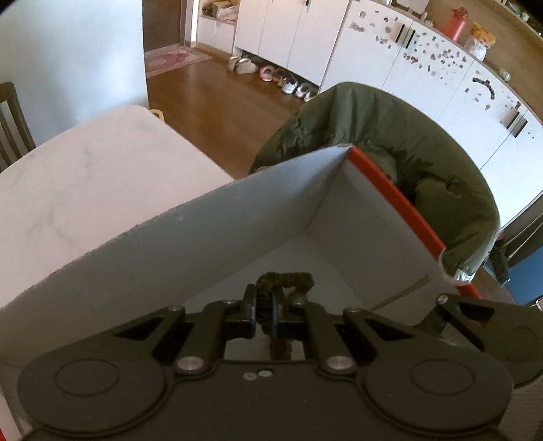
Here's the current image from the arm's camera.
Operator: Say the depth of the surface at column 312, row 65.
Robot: 1.436 m
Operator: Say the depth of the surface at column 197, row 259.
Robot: 0.138 m
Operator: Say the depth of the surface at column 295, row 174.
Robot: 0.132 m
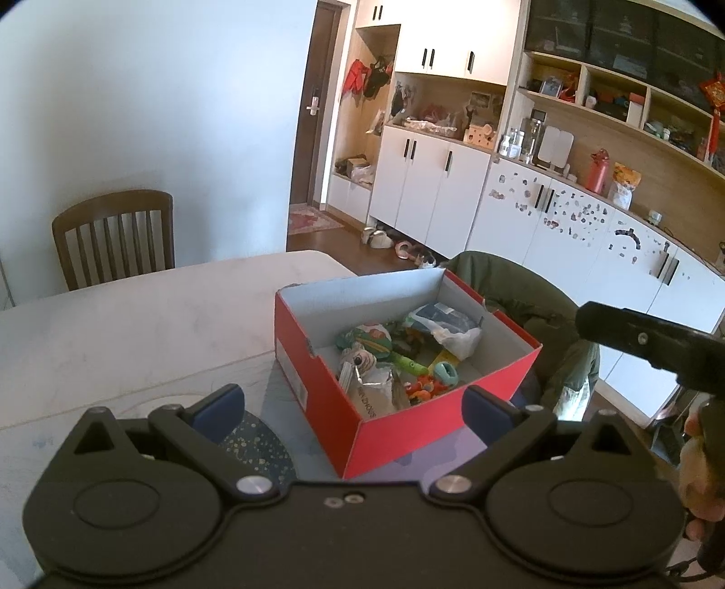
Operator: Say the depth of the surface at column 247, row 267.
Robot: 0.603 m
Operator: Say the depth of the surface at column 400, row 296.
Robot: 0.478 m
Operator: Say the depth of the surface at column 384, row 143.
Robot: 2.296 m
